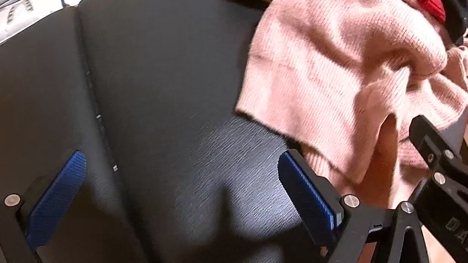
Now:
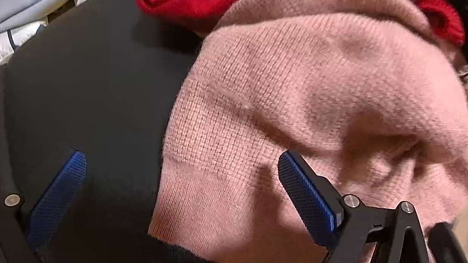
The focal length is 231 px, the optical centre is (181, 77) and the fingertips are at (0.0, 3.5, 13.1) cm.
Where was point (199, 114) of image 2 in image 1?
[276, 28]
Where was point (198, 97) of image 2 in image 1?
[276, 18]
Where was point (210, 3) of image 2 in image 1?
out of view
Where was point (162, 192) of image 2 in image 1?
[248, 79]
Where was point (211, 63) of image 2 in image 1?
out of view
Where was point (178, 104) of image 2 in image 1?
[263, 21]
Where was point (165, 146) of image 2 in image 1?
[251, 48]
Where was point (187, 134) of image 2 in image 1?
[268, 40]
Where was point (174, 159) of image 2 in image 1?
[258, 55]
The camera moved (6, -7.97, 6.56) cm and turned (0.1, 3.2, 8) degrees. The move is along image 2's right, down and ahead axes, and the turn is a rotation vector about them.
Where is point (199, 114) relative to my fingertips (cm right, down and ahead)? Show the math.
Same point in image 1: (276, 28)
Lens distortion: too large to triangulate
Depth by eye ≈ 13.9 cm
Right of the camera = (x - centre x) × depth / focal length = (199 - 181) × 13.9 / 231 = 1.1 cm
Down from the camera = (y - centre y) × depth / focal length = (114 - 77) × 13.9 / 231 = 2.2 cm
From the fingertips = (right, down, depth) - fingertips = (1.1, 2.2, 13.9) - (0.0, 3.5, 13.1) = (1.1, -1.3, 0.8) cm
Is that point where the fingertips would close? maybe
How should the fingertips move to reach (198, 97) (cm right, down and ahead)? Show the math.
Same point in image 1: (276, 18)
Lens distortion: too large to triangulate
Depth by eye ≈ 13.9 cm
Right of the camera = (x - centre x) × depth / focal length = (198 - 181) × 13.9 / 231 = 1.0 cm
Down from the camera = (y - centre y) × depth / focal length = (97 - 77) × 13.9 / 231 = 1.2 cm
From the fingertips = (right, down, depth) - fingertips = (1.0, 1.2, 13.9) - (0.0, 3.5, 13.1) = (1.0, -2.3, 0.8) cm
Is that point where the fingertips would close? no
